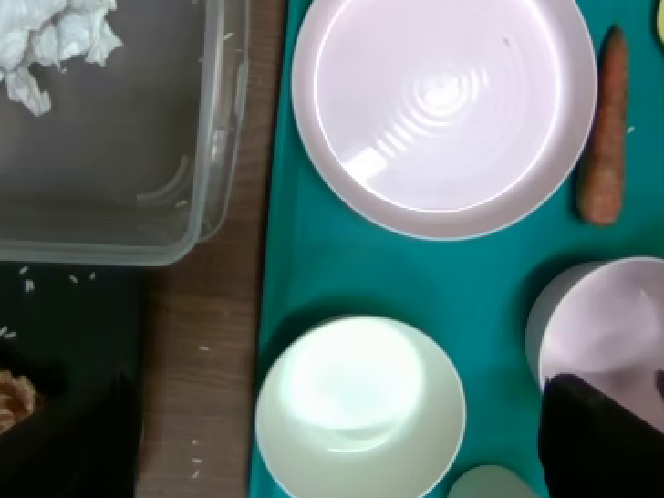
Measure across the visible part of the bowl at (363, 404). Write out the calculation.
Actual span ≈ 12.1 cm
Opposite edges: (256, 415), (466, 415)
Span in the image = 466 − 256 = 210 px
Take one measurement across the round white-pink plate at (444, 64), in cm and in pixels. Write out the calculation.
Actual span ≈ 18.8 cm
Opposite edges: (292, 82), (595, 82)
Span in the image = 595 − 292 = 303 px
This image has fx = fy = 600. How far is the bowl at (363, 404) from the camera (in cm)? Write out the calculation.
Distance = focal length × actual span / span in the image = 600 × 12.1 / 210 = 34.6 cm
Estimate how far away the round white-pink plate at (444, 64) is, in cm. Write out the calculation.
Distance = focal length × actual span / span in the image = 600 × 18.8 / 303 = 37.2 cm
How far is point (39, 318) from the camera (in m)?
0.353
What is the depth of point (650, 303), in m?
0.377
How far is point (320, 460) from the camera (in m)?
0.358
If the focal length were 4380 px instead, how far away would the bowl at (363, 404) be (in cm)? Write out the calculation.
Distance = focal length × actual span / span in the image = 4380 × 12.1 / 210 = 252.4 cm
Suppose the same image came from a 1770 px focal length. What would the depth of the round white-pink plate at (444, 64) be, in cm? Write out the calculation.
Distance = focal length × actual span / span in the image = 1770 × 18.8 / 303 = 109.8 cm
